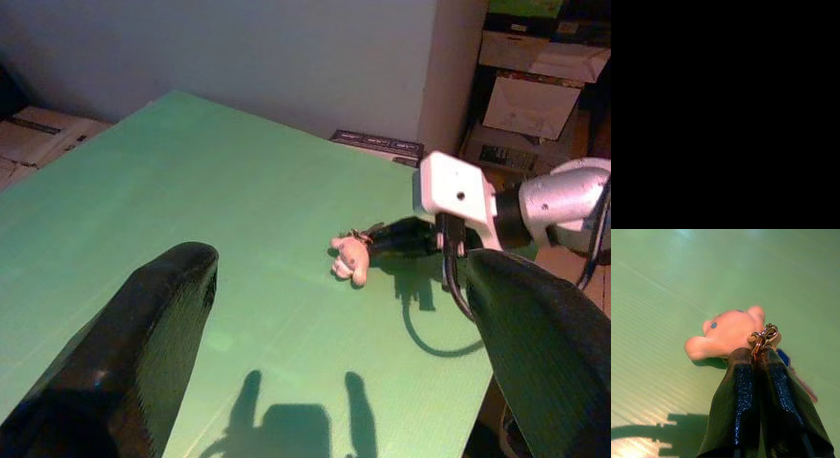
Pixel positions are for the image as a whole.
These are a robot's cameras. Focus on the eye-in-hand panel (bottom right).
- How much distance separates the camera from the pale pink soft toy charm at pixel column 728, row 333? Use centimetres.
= 12
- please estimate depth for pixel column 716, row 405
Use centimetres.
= 7
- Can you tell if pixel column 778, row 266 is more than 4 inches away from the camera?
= yep
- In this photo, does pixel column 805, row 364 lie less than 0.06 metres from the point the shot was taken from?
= nope
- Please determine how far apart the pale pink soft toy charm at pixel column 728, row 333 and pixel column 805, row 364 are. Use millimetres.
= 56
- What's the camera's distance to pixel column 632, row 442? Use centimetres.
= 9
